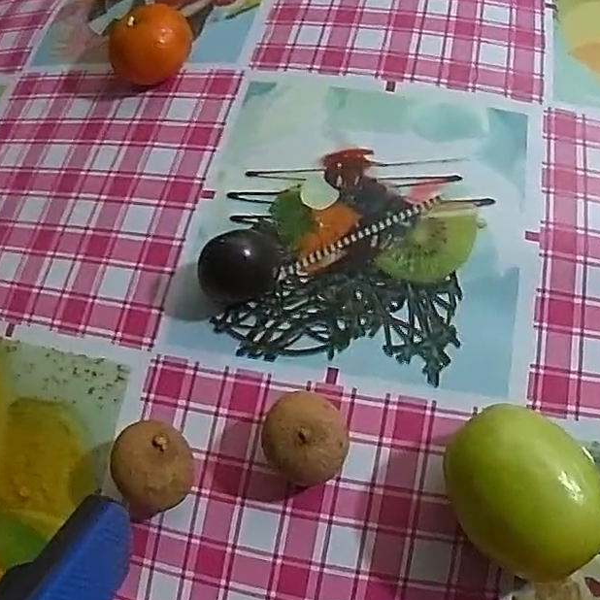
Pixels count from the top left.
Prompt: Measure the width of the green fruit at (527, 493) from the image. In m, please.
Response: ~0.037 m

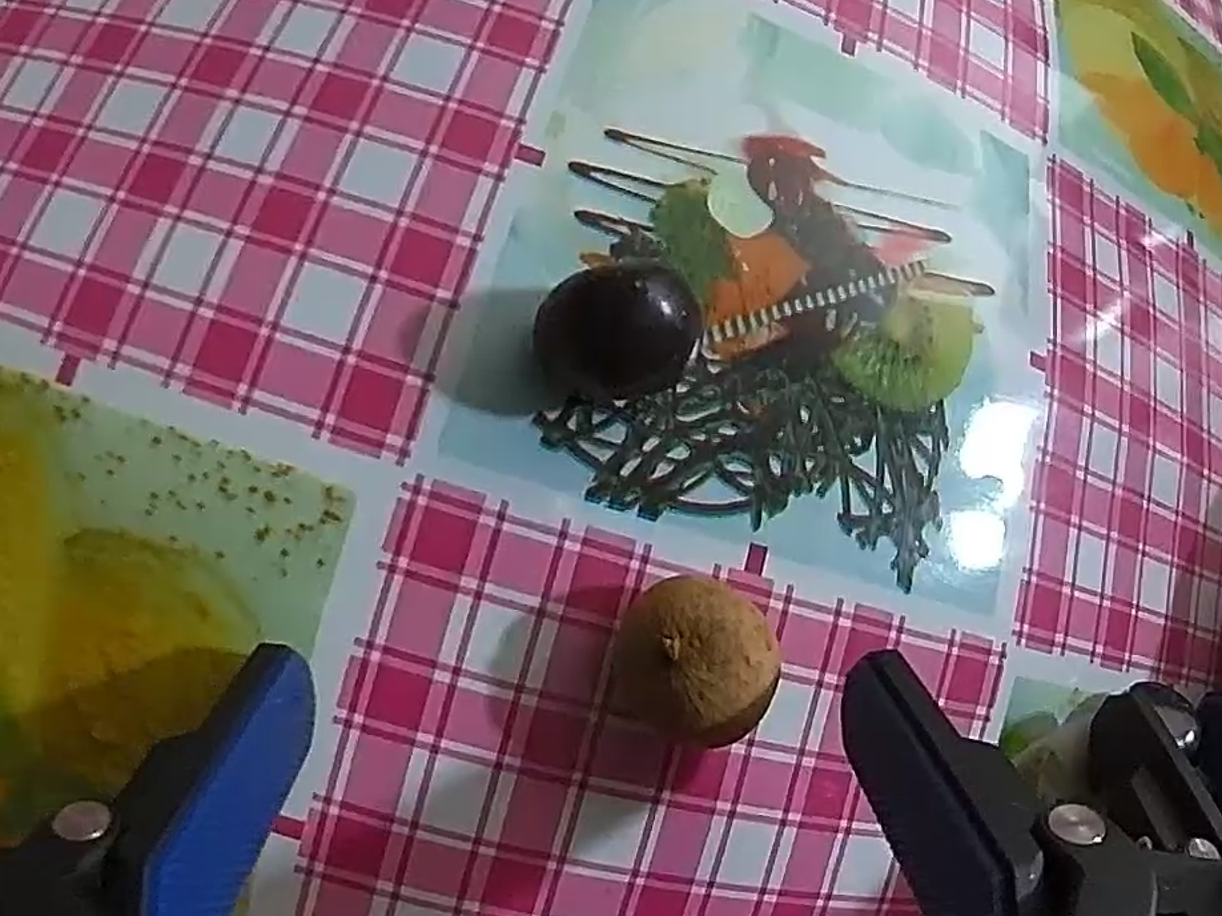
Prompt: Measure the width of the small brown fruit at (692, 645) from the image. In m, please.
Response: ~0.025 m

